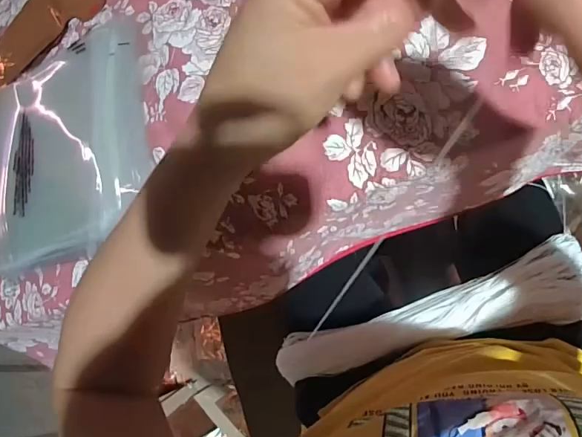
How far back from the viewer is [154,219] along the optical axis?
21.0 cm

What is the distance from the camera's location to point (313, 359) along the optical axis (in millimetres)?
533

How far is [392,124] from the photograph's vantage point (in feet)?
1.054

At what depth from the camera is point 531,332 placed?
439 mm

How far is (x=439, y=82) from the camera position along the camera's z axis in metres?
0.316

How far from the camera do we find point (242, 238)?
1.142 ft

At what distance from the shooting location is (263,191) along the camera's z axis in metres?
0.342
